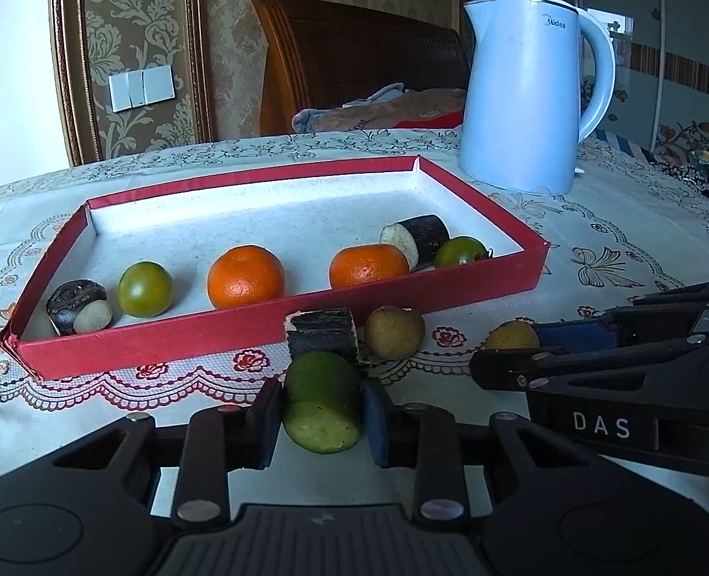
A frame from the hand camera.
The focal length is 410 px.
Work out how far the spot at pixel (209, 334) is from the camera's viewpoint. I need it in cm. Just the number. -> 19.3
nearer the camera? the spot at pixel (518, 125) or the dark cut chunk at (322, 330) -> dark cut chunk at (322, 330)
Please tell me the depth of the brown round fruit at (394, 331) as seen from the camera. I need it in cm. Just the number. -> 19.6
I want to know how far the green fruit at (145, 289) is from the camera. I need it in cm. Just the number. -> 21.2
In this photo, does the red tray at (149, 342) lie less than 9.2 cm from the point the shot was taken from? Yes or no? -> no
